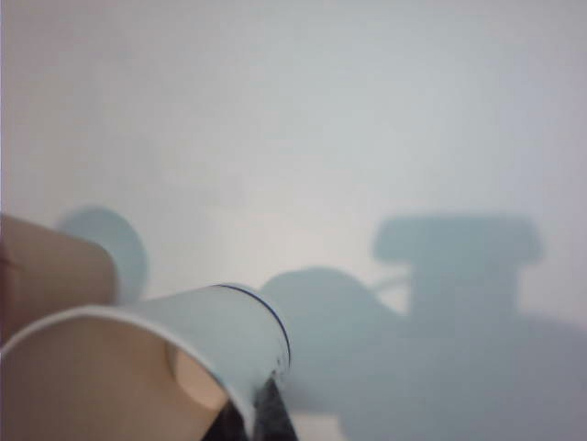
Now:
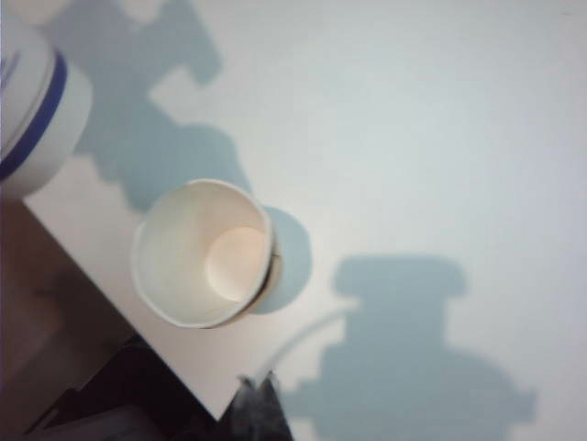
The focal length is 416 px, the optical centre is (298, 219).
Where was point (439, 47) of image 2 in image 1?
out of view
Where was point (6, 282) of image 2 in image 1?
out of view
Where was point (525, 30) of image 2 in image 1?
out of view
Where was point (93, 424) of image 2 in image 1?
out of view
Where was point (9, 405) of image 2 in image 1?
out of view
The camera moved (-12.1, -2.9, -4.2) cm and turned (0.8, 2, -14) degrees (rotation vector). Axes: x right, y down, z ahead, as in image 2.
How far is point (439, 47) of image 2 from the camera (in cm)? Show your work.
Same point in image 1: out of view, so can't triangulate
Depth by eye ≈ 32.8 cm
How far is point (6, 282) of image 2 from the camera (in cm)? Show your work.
Same point in image 1: out of view, so can't triangulate
Depth by eye ≈ 112.6 cm
